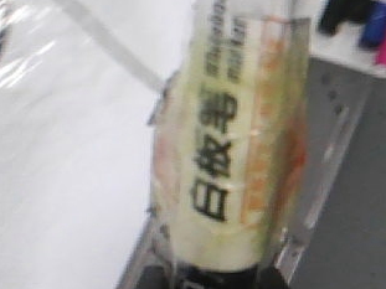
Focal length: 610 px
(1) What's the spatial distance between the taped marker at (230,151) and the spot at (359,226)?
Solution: ~986 millimeters.
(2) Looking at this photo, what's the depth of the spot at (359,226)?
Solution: ~1028 millimeters.
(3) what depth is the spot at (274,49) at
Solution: ~87 millimeters.
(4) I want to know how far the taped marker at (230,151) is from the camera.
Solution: ~92 millimeters.
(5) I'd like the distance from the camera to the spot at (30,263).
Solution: ~237 millimeters.
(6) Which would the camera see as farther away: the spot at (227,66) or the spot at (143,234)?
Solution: The spot at (143,234).
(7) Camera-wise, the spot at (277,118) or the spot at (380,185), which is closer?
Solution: The spot at (277,118).
